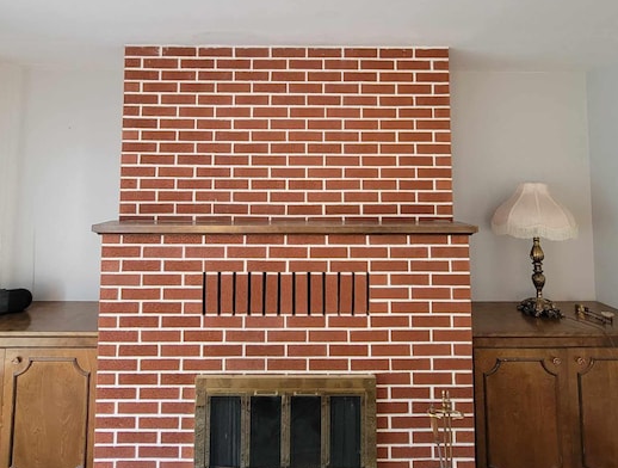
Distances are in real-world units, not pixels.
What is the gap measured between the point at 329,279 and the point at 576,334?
47.1 inches

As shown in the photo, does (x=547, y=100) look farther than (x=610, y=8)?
Yes

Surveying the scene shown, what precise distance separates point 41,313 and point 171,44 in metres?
1.58

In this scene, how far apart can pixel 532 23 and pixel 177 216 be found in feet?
6.19

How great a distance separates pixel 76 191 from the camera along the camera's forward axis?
2.41m

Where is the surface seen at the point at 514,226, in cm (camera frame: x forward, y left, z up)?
(215, -109, 4)

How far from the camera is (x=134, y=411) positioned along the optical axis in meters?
1.72

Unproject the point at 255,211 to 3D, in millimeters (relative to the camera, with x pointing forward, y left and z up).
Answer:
(1947, 263, 107)

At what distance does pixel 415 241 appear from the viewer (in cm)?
185

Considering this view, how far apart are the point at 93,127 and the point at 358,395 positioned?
7.19 feet

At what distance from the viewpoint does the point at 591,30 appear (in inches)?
77.7

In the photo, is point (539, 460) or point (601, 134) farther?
point (601, 134)

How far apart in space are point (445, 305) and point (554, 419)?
76 centimetres

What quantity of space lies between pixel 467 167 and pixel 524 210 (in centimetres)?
49

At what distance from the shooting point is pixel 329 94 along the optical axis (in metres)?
2.00

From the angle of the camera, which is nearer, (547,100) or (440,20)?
(440,20)

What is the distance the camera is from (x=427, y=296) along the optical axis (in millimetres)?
1838

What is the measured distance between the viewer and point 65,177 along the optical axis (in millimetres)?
2411

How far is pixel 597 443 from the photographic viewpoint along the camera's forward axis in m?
1.89

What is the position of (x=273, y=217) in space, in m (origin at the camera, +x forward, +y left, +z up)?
(1.95, 0.17, 0.08)

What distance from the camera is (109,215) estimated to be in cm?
240
